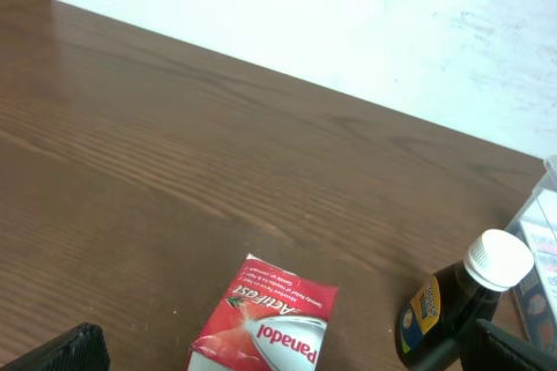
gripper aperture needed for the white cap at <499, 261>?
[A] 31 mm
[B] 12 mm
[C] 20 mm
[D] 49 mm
[A]
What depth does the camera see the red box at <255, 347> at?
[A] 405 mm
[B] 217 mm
[B]
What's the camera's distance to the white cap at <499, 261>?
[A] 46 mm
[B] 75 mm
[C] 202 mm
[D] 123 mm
[C]
